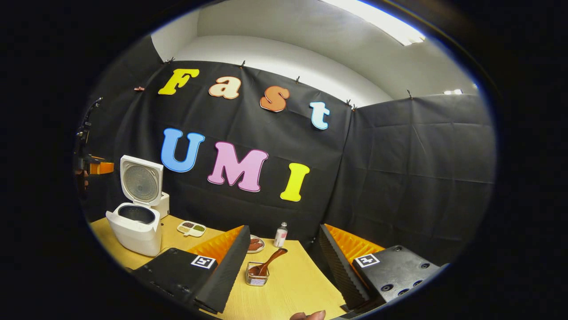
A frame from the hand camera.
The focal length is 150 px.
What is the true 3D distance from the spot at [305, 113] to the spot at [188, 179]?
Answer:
Approximately 103.6 centimetres.
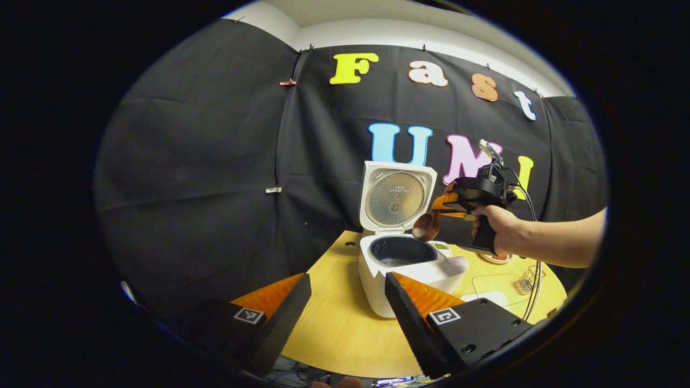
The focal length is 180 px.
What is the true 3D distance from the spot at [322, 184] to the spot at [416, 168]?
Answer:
Approximately 58.2 centimetres.
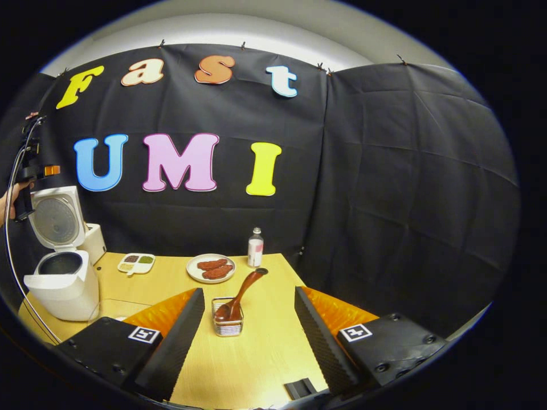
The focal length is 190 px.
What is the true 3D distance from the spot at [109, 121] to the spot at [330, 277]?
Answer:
Approximately 151.4 centimetres.
